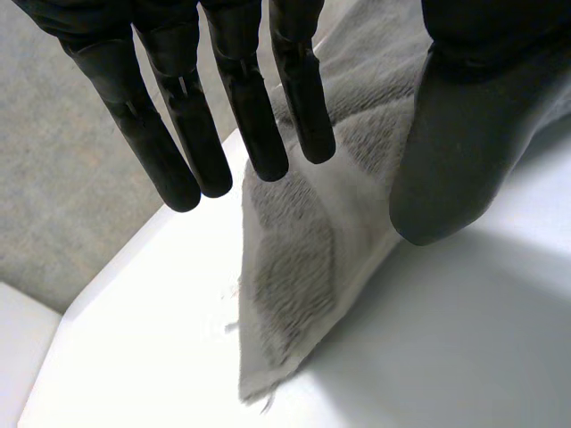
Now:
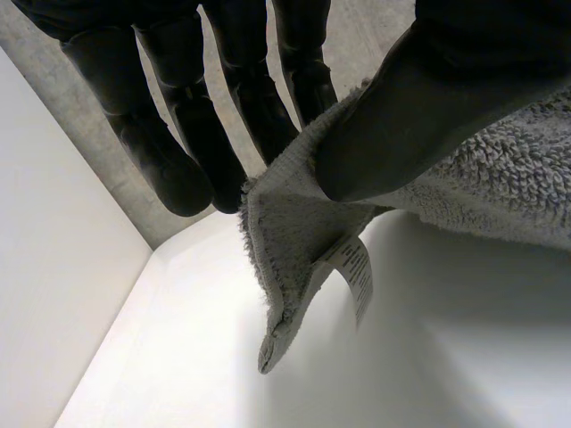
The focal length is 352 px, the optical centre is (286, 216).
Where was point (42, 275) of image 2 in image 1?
out of view
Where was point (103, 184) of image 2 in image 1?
out of view
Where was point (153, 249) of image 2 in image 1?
[61, 313]
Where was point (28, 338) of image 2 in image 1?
out of view
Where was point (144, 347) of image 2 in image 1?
out of view
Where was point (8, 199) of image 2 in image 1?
out of view
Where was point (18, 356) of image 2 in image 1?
out of view
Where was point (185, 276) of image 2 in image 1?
[88, 336]
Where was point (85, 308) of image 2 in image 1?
out of view
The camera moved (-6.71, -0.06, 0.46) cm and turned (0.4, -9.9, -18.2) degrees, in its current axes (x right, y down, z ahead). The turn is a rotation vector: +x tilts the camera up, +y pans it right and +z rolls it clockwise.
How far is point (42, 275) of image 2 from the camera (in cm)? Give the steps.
Same point in image 1: out of view, so can't triangulate
Depth ≈ 40.1 cm
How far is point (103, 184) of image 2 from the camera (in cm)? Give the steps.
Same point in image 1: out of view, so can't triangulate
Depth ≈ 65.0 cm
